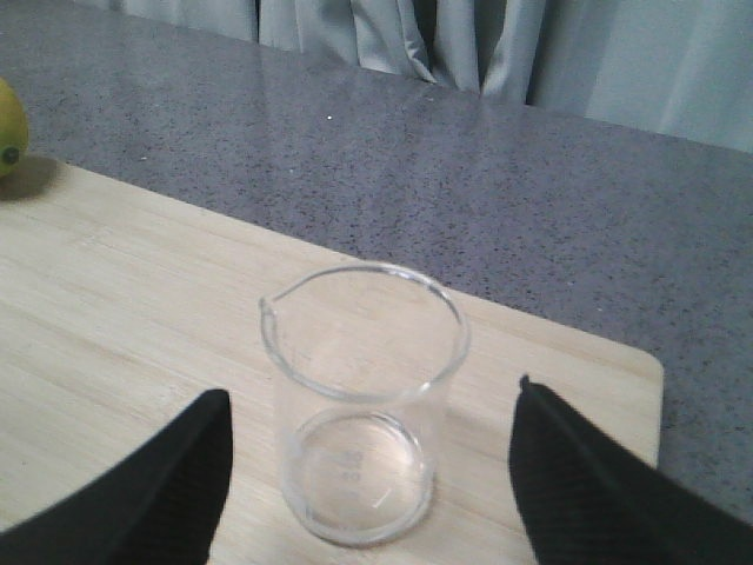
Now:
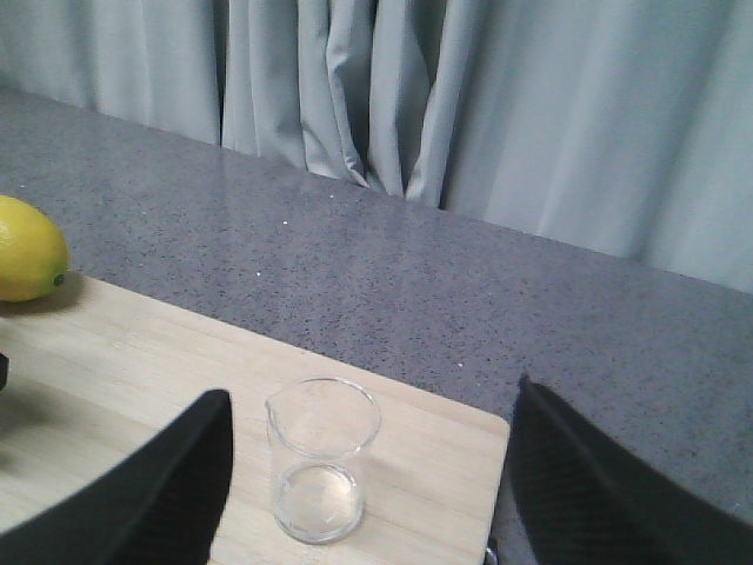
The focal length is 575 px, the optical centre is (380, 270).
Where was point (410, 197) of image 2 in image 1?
[488, 90]
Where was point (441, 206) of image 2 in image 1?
[529, 102]
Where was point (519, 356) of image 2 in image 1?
[655, 273]
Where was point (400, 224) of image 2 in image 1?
[476, 120]
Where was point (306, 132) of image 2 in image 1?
[358, 16]
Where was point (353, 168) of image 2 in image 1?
[416, 57]
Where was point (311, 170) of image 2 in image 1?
[364, 65]
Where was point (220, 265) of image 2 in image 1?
[243, 161]
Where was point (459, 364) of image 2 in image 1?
[568, 282]
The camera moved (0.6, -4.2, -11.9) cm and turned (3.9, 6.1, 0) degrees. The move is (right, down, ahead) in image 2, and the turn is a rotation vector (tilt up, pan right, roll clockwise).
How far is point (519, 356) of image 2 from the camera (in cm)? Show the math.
Same point in image 1: (655, 273)
Lens distortion: small
Corrected for the turn = (655, 273) rotated by (-3.9, -6.1, 0) degrees = (584, 311)
Parallax in x = 584 - 519 = 65 px
Pixels from centre = 584 - 380 = 204 px
Depth = (focal length * move right - pixels from centre * move ahead) / parallax = (575 * 0.6 - 204 * (-11.9)) / 65 = (345 - (-2427.6)) / 65 = 2772.6 / 65 = 42.7 cm
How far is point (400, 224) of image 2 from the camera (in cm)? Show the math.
Same point in image 1: (476, 120)
Lens distortion: small
Corrected for the turn = (476, 120) rotated by (-3.9, -6.1, 0) degrees = (413, 163)
Parallax in y = 163 - 224 = -61 px
Pixels from centre = 163 - 270 = -107 px
Depth = (focal length * move down - pixels from centre * move ahead) / parallax = (575 * (-4.2) - (-107) * (-11.9)) / (-61) = (-2415 - 1273.3) / (-61) = -3688.3 / (-61) = 60.5 cm
